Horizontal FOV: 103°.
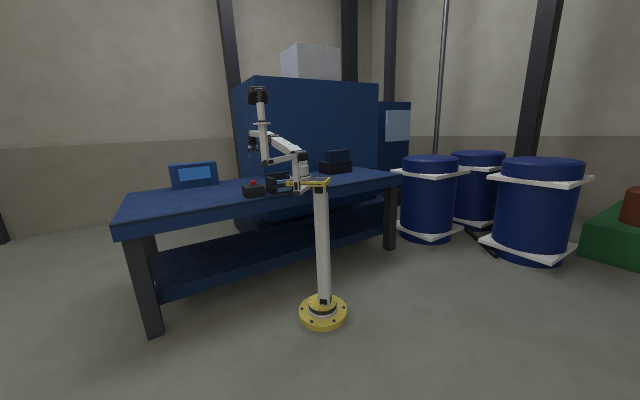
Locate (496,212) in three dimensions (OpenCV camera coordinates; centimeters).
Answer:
(180.7, 12.8, 263.0)

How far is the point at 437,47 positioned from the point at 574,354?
5105mm

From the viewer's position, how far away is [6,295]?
7.590 feet

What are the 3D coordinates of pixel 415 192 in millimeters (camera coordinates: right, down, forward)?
(1062, -83, 2856)

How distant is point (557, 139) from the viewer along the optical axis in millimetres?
3599

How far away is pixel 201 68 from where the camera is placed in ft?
14.811

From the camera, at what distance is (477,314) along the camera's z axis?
1.844 m

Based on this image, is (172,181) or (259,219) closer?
(172,181)

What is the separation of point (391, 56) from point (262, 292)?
4674 millimetres

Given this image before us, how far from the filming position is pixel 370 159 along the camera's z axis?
3.418 meters

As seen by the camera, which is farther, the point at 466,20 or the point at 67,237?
the point at 466,20

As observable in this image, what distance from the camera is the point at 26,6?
11.040 feet

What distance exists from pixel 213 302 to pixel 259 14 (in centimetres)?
510.3

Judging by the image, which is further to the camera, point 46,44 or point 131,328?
point 46,44

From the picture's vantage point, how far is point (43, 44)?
138.15 inches

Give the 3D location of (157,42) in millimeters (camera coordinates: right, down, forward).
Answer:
(-2612, -2532, 4130)

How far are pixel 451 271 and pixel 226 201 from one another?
2.081 m

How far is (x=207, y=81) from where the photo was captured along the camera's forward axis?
4603 mm

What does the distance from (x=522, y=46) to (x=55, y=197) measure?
7183 millimetres

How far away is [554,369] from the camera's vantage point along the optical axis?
1415 mm

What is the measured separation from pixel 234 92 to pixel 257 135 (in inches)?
61.35

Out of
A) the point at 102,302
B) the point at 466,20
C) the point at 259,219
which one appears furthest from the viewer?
the point at 466,20

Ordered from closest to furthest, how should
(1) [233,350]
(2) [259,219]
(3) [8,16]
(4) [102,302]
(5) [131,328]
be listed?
(1) [233,350] → (5) [131,328] → (4) [102,302] → (2) [259,219] → (3) [8,16]
